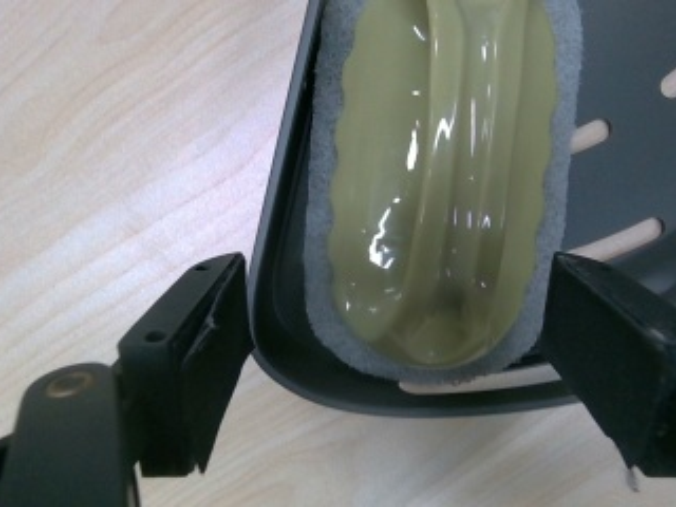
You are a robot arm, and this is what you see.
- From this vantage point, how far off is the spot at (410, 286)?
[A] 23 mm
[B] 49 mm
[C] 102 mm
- C
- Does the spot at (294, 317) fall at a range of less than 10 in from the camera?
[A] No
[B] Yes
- B
